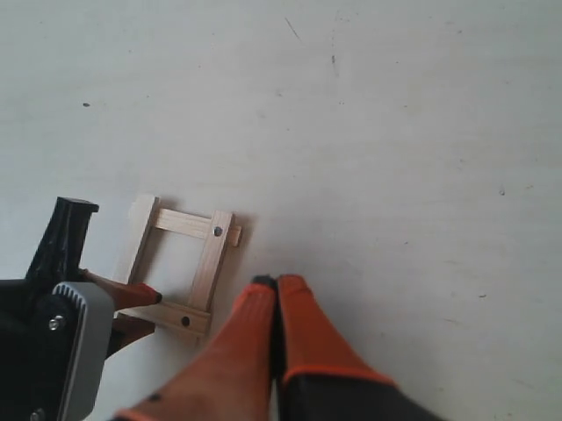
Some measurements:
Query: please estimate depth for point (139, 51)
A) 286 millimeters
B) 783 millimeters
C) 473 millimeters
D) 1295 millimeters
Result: C
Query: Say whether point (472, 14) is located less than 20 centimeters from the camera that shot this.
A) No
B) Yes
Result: A
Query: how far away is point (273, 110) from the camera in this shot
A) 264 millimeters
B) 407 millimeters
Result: B
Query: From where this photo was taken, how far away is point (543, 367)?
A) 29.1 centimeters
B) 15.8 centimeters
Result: A
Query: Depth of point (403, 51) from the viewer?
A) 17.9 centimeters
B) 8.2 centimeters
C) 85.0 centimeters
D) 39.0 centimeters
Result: D
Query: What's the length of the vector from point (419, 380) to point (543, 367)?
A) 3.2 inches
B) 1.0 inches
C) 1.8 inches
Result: A
